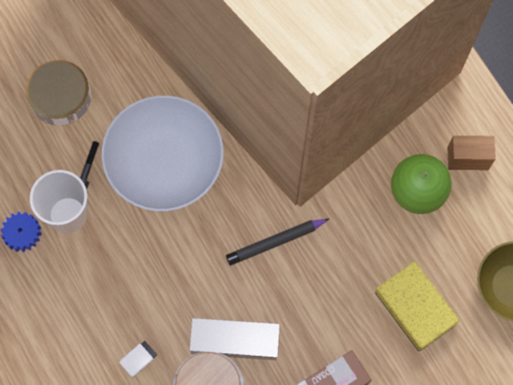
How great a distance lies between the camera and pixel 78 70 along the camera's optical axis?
1617 millimetres

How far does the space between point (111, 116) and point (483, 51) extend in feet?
3.46

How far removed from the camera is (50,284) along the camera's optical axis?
1.57m

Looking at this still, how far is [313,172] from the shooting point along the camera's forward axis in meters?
1.48

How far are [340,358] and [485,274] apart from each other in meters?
0.23

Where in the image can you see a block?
[235, 338]

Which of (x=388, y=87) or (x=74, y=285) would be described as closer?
(x=388, y=87)

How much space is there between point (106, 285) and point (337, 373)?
323 millimetres

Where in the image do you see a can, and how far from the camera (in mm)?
(58,92), 1608 mm

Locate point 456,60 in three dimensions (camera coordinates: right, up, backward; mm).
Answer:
(262, 173, -1568)

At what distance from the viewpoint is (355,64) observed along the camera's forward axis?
3.992 ft

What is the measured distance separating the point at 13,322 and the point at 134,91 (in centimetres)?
35.3

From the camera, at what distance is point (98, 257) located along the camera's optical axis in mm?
1579

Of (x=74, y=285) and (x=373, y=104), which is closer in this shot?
(x=373, y=104)

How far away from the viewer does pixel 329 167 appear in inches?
60.15

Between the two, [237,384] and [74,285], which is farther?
[74,285]

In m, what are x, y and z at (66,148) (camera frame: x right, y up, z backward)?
(-0.258, 0.059, -1.622)

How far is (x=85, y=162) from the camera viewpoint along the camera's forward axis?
1.61 meters

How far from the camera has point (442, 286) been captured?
61.87 inches
